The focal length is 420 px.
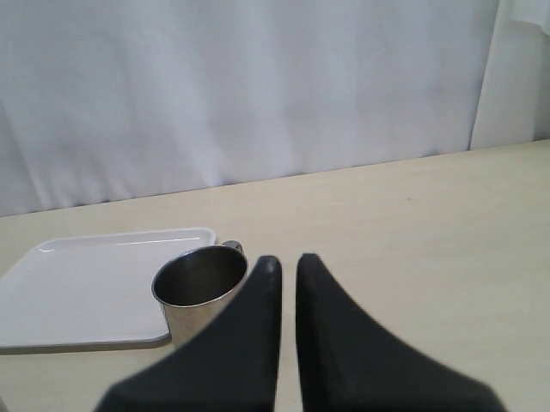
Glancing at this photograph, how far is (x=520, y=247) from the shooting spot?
1.540 ft

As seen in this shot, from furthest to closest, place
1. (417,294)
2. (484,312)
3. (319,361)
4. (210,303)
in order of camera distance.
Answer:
(417,294)
(484,312)
(210,303)
(319,361)

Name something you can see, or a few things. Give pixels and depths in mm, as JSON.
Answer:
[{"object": "tray", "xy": [86, 284], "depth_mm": 519}]

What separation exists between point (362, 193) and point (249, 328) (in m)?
0.57

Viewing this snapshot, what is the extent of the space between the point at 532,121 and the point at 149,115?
2.042 feet

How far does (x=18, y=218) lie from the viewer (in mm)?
728

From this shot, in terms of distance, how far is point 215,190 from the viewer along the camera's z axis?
2.363 ft

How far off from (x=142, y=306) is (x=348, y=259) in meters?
0.24

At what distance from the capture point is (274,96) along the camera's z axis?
2.181 feet

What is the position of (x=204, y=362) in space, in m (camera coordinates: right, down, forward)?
(-0.010, 0.026, 0.064)

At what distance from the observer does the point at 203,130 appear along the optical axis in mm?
687

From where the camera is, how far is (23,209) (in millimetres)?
743

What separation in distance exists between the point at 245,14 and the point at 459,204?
1.300 ft

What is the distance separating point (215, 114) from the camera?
2.212ft

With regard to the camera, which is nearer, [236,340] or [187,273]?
[236,340]

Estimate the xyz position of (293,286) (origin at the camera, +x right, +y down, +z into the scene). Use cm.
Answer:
(2.1, 10.5, 45.9)

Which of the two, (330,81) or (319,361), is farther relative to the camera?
(330,81)

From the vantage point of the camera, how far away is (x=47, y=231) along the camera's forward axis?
66.7 cm
